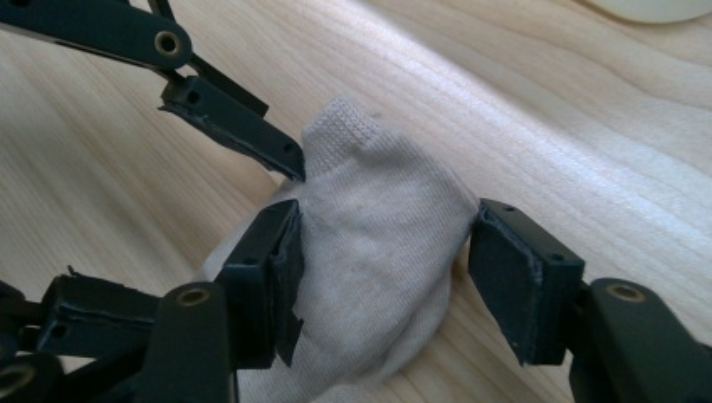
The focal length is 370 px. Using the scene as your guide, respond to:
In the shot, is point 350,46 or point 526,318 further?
point 350,46

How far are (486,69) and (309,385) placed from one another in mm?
114

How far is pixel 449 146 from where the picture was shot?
0.405 ft

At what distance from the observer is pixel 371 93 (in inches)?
5.26

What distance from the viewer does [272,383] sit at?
9.6 centimetres

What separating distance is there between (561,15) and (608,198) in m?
0.064

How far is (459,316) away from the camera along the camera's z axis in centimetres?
11.3

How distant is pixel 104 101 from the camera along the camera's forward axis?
16.3cm

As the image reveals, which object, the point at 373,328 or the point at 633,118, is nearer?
the point at 373,328

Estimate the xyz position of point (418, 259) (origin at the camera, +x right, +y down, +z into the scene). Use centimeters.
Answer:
(1.5, 1.3, 8.5)

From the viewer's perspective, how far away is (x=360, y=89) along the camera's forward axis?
0.135 metres

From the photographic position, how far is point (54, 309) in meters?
0.080

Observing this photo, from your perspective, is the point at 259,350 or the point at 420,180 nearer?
the point at 259,350

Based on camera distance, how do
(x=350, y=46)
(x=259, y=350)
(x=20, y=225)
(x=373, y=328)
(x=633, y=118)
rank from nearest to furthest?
(x=259, y=350), (x=373, y=328), (x=633, y=118), (x=350, y=46), (x=20, y=225)

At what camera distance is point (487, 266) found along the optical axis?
8.4cm

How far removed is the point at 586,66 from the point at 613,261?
0.063 m

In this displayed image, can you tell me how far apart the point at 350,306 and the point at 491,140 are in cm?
7.3

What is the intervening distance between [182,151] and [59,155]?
6.5 cm

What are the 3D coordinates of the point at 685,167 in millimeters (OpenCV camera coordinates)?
(97, -10, 106)

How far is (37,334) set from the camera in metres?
0.079

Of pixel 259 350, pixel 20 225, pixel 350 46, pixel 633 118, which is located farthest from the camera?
pixel 20 225

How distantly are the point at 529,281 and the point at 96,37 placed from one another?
0.314 feet

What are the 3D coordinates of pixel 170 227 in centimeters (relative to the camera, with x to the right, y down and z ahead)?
(-7.2, 1.0, 14.3)
